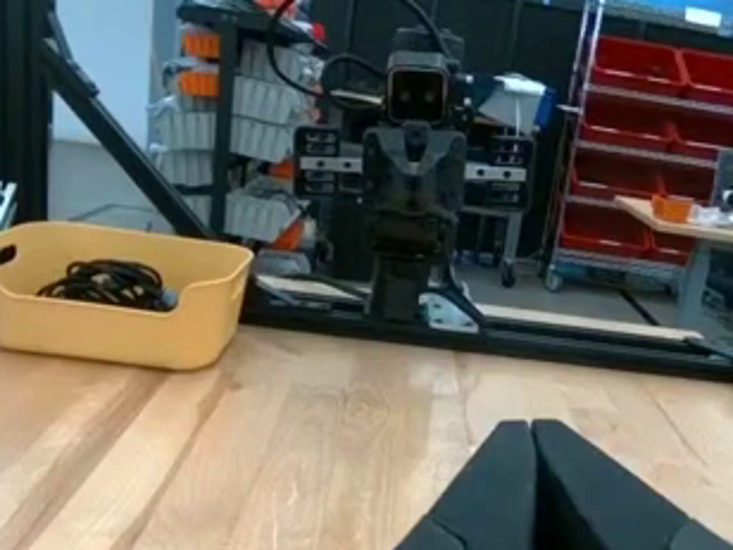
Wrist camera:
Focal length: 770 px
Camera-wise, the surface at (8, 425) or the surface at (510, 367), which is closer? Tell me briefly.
the surface at (8, 425)

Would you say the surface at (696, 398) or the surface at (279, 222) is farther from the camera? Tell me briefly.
The surface at (279, 222) is further away.

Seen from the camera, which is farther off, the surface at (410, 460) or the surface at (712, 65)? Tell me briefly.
It would be the surface at (712, 65).

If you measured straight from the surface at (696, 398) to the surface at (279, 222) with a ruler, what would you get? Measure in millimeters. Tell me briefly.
That's roughly 2259 mm.

